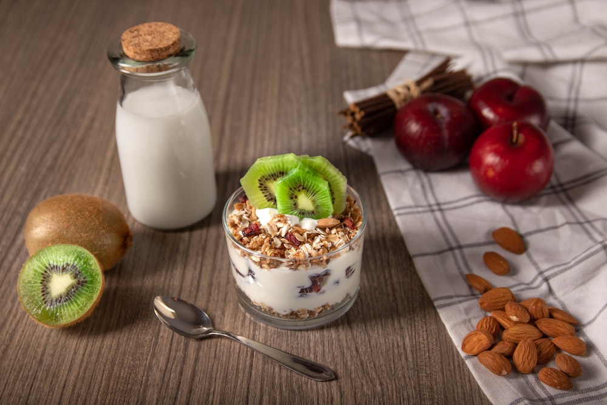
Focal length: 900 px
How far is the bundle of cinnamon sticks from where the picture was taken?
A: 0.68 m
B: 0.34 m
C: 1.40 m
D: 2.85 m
A
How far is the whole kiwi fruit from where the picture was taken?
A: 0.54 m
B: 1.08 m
A
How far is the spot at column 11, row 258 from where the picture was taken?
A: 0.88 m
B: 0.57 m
B
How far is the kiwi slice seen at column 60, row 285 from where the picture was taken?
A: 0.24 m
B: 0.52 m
B
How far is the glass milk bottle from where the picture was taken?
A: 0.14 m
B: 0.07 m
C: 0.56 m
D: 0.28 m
C
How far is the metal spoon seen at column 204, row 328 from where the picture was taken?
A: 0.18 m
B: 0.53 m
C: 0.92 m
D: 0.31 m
B
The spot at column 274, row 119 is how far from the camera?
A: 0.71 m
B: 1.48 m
A
